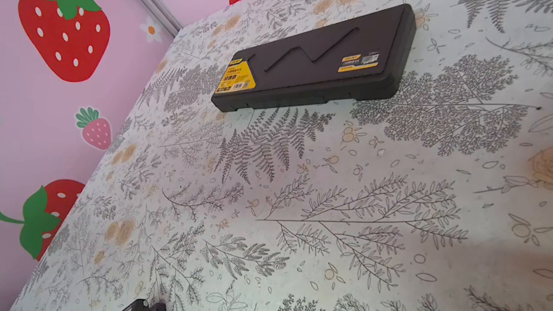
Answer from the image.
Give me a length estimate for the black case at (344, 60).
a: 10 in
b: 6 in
a

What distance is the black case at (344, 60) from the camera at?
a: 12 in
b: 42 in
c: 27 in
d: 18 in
a

